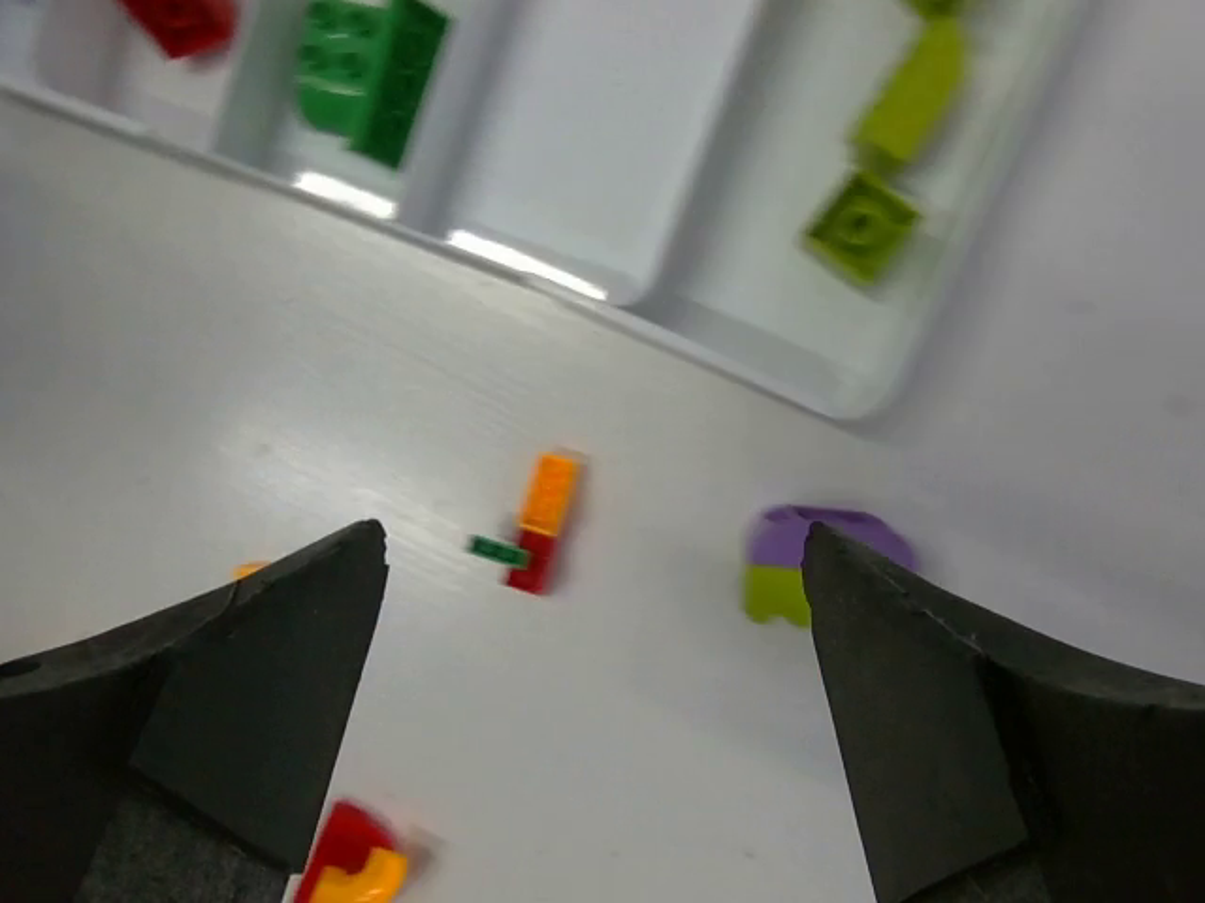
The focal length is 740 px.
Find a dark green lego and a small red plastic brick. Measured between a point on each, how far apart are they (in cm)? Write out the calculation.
Dark green lego: pixel (859, 236), depth ≈ 27.4 cm
Small red plastic brick: pixel (533, 578), depth ≈ 30.2 cm
Offset in the image plane ≈ 18.1 cm
Depth offset = 30.2 - 27.4 = 2.8 cm
Straight-line distance = √(offset in the image plane² + depth offset²) = √(18.1² + 2.8²) = 18.3 cm
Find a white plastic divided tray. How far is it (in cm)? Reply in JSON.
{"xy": [637, 151], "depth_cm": 29.7}
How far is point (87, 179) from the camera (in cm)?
33.2
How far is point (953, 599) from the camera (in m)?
0.10
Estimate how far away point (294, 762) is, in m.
0.11
